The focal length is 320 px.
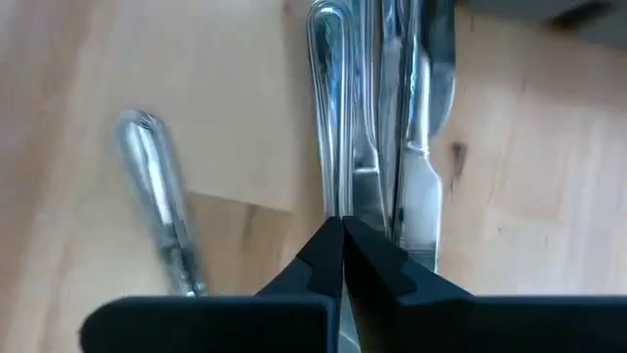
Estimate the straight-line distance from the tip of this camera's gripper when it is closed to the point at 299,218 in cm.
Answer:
2.8

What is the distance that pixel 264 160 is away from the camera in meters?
0.132

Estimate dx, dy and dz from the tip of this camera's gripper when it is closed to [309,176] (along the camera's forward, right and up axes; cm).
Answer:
(2.4, -1.2, 1.9)

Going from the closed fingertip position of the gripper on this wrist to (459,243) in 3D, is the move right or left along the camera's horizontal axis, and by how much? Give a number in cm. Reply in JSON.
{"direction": "right", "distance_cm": 5.3}

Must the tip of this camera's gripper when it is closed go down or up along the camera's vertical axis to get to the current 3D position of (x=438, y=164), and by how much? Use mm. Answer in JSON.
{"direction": "up", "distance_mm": 24}

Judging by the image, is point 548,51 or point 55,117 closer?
point 55,117

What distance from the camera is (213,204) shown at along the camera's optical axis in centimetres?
12.9

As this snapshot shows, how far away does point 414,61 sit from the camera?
0.434 ft

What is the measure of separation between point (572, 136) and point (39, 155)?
22.8 cm

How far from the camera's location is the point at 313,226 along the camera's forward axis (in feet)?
0.434

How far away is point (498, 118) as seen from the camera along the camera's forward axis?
0.467ft

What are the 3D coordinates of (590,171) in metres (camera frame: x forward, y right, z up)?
(0.145, 0.127, 0.003)

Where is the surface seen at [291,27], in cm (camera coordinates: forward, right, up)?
(13.7, -0.9, 6.4)

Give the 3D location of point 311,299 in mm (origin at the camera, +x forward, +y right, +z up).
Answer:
(36, 0, -14)

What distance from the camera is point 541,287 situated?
0.456 ft

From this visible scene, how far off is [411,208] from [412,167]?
0.017m

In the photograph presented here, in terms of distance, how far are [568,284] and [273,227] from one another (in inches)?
5.23

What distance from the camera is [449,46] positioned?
13.6 cm

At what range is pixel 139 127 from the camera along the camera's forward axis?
0.128 meters

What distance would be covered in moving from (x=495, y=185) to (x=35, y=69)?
0.649 feet

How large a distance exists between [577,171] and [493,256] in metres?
0.057

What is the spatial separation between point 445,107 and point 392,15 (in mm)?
45

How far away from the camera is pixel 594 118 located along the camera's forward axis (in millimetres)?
146
